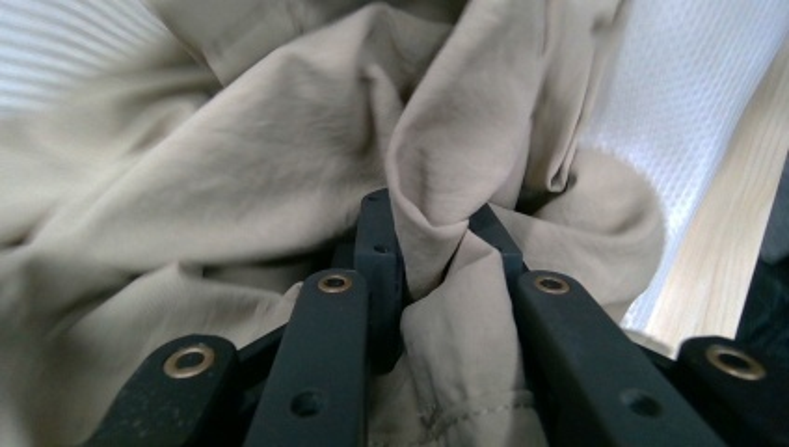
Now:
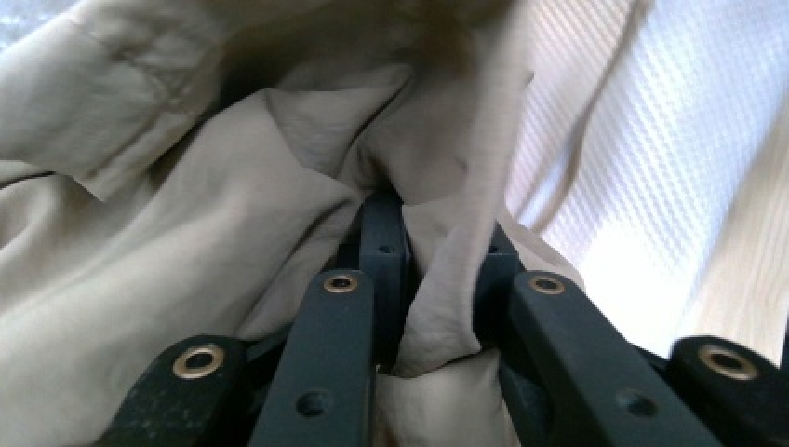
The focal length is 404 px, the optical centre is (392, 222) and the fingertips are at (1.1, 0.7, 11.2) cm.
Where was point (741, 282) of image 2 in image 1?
[729, 197]
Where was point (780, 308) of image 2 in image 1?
[760, 219]
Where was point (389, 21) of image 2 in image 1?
out of view
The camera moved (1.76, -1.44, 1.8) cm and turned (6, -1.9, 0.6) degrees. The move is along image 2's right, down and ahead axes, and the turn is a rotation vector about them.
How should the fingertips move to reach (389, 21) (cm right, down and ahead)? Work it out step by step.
Match in image 1: out of view, so can't triangulate
Depth by eye ≈ 9.1 cm
Right of the camera = (x - centre x) * depth / focal length = (389 - 392) * 9.1 / 404 = -0.1 cm
Down from the camera = (y - centre y) * depth / focal length = (21 - 222) * 9.1 / 404 = -4.5 cm
From the fingertips = (right, down, depth) - fingertips = (-0.1, -4.5, 9.1) - (1.1, 0.7, 11.2) = (-1.2, -5.2, -2.1) cm
Would the fingertips close on that exact spot? no
